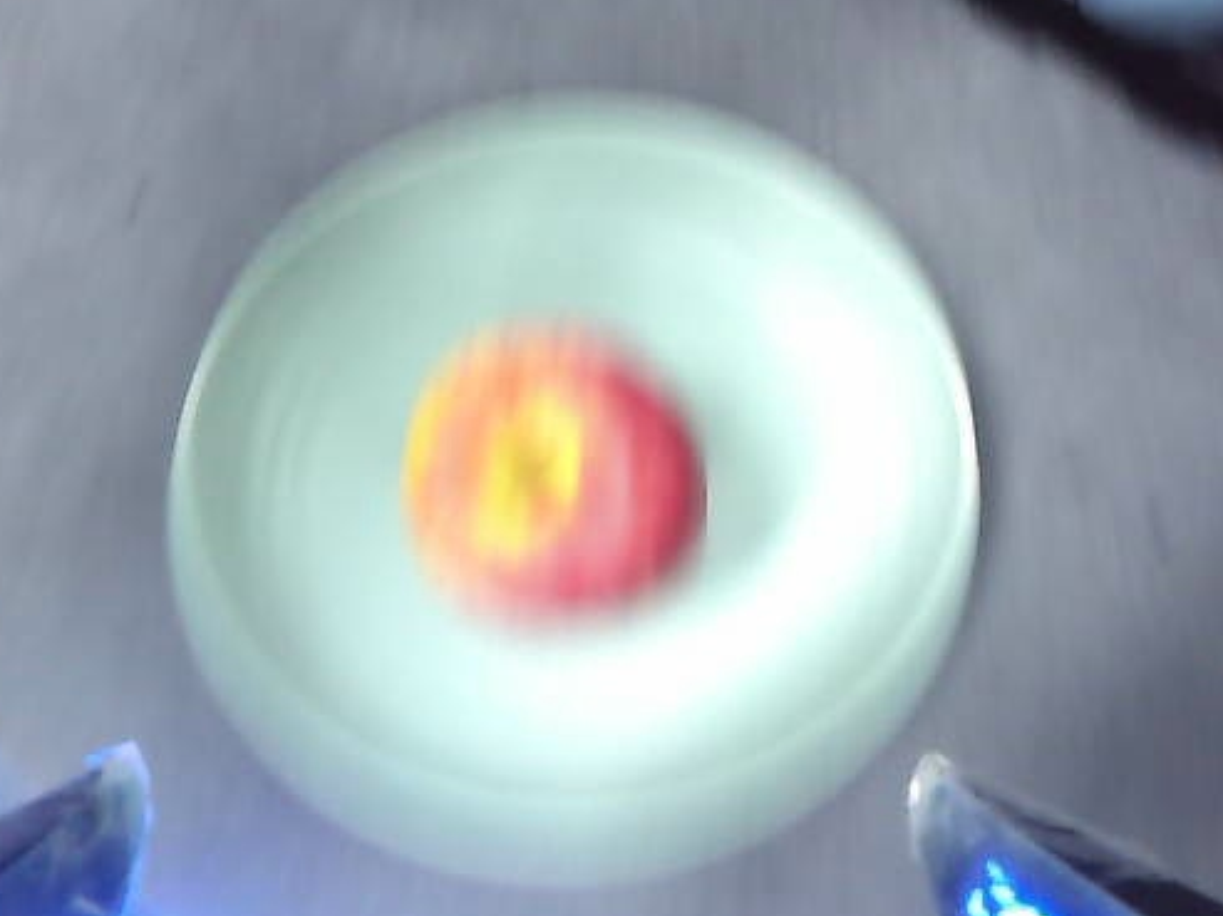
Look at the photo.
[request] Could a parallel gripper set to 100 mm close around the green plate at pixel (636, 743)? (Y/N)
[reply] N
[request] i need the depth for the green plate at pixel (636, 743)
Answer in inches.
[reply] 11.4 in
